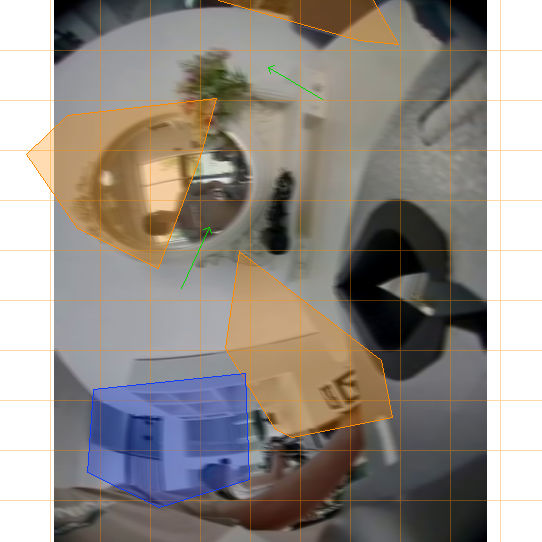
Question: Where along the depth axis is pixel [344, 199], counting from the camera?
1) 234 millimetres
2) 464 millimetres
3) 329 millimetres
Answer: 3) 329 millimetres

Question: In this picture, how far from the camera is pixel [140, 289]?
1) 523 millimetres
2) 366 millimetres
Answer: 1) 523 millimetres

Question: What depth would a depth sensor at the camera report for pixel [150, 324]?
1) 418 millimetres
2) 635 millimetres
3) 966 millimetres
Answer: 2) 635 millimetres

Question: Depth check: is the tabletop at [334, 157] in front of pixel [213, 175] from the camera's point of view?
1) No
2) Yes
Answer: 2) Yes

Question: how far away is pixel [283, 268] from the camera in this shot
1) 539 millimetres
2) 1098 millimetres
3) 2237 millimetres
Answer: 1) 539 millimetres

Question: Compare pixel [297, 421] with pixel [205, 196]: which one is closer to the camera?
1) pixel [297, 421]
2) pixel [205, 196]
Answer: 2) pixel [205, 196]

